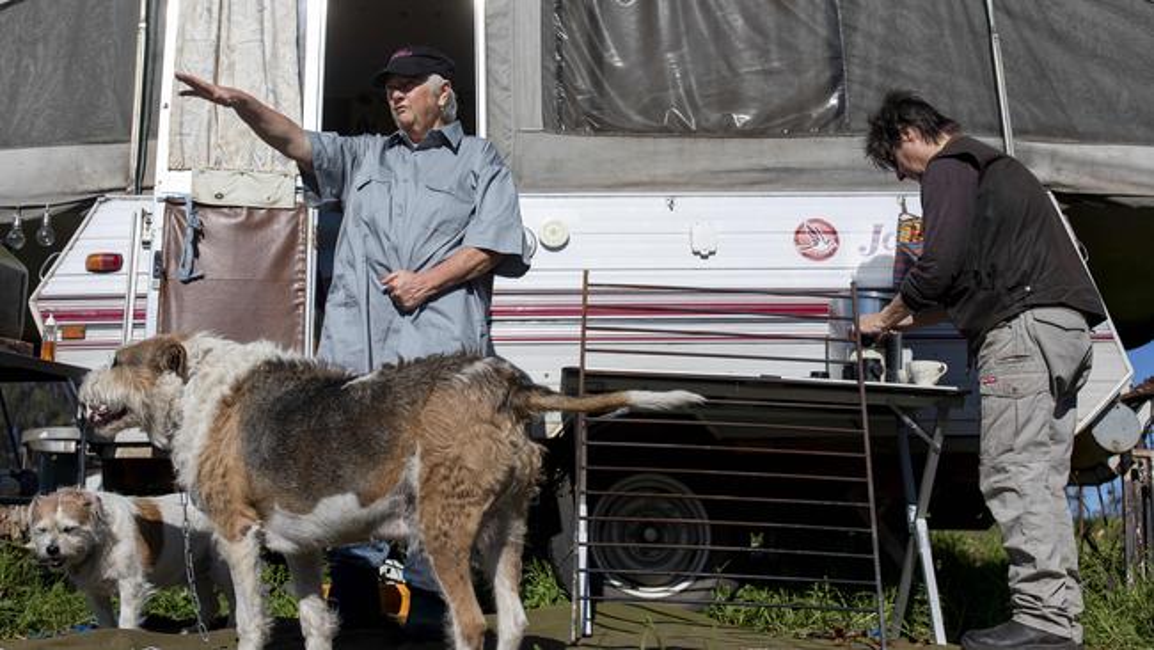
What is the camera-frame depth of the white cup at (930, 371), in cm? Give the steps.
Edges: (907, 369), (948, 369)
Real size across the view ≈ 19.1 cm
Apparent size = 948 - 907 = 41 px
Focal length ≈ 1360 px
Distance from the camera = focal length × real size / apparent size = 1360 × 19.1 / 41 = 633.6 cm
